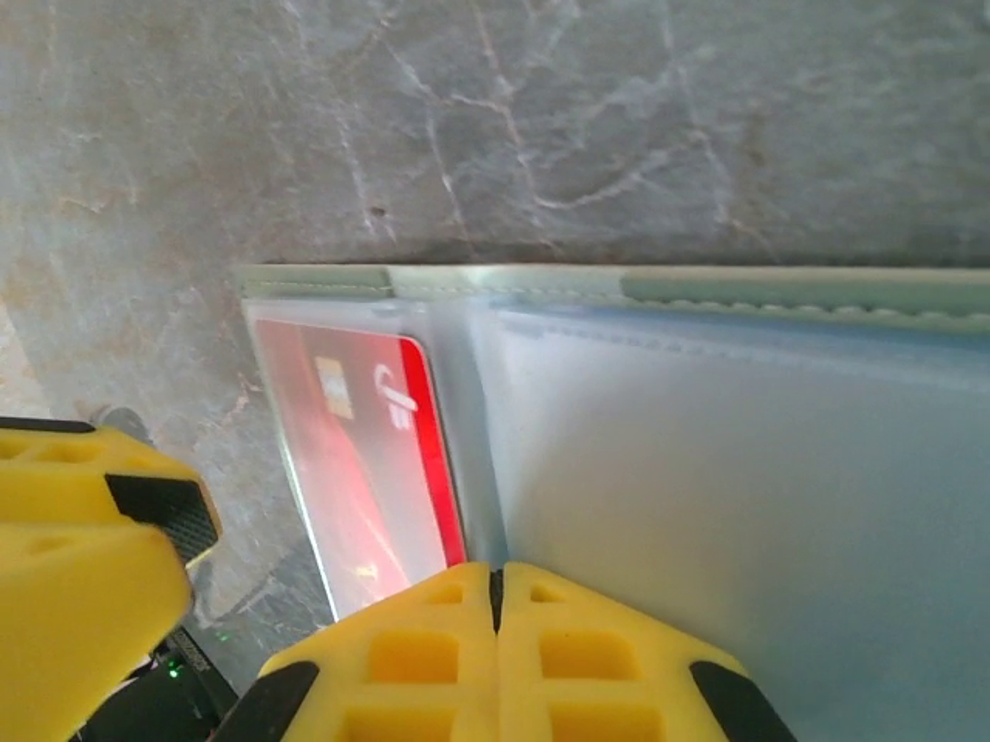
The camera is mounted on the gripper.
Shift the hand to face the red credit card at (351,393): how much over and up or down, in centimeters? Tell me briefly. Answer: 2.9 cm to the left and 1.6 cm up.
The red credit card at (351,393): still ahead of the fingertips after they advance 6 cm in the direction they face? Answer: Nope
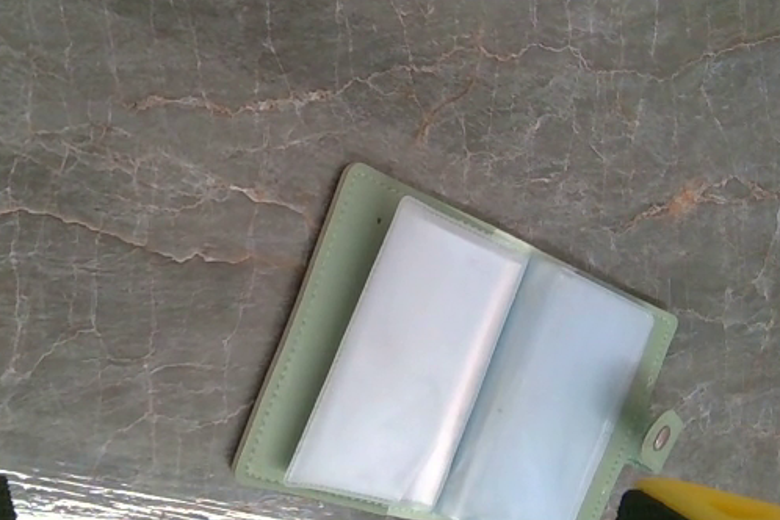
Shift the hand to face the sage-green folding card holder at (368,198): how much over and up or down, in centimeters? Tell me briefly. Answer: 1.6 cm to the right and 1.0 cm up.
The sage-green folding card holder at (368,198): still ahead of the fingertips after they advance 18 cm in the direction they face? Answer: Nope
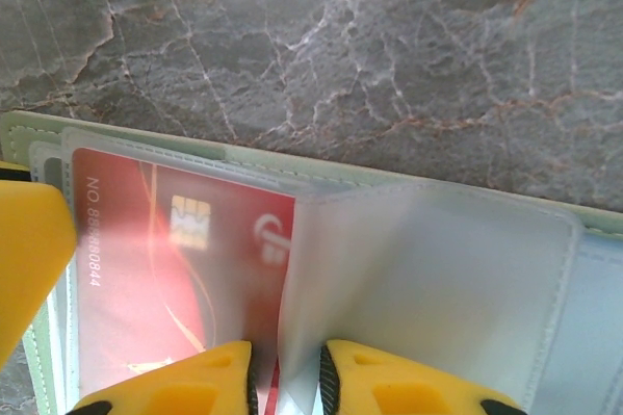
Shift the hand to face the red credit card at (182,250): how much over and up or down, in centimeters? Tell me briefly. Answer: 2.4 cm to the left and 2.5 cm up.
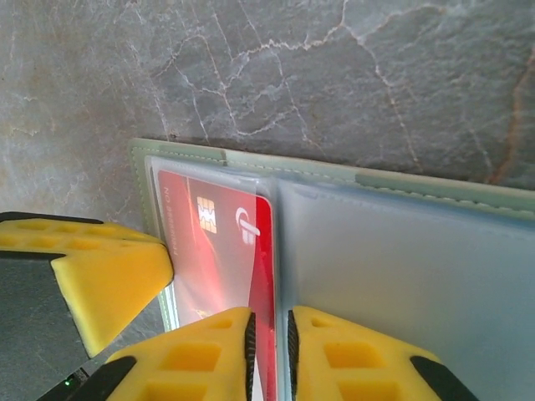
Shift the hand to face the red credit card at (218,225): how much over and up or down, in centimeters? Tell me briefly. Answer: 1.8 cm to the left and 1.5 cm up.
